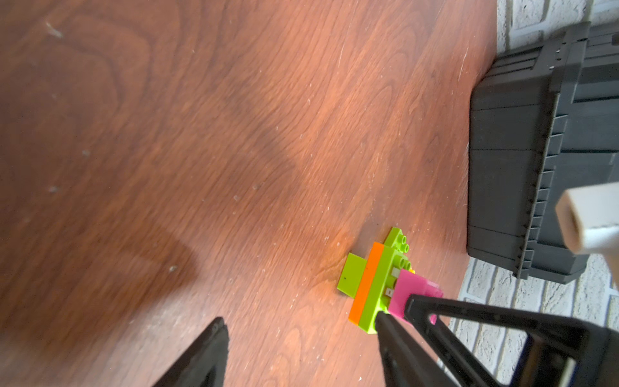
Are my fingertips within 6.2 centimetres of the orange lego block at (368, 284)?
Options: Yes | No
No
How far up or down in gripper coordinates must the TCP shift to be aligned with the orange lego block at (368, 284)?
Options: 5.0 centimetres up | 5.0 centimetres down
5.0 centimetres down
